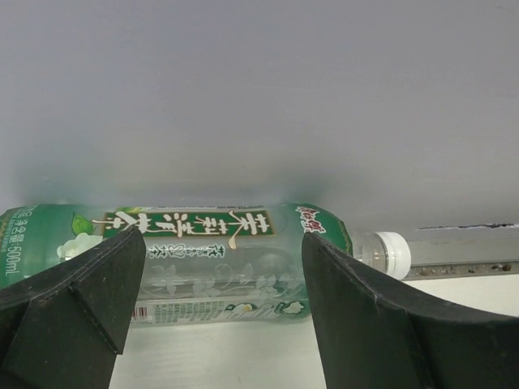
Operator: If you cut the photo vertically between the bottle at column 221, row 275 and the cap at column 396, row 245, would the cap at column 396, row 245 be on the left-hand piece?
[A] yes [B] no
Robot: [B] no
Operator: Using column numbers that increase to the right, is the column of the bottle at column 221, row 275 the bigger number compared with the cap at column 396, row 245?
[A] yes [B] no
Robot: [B] no
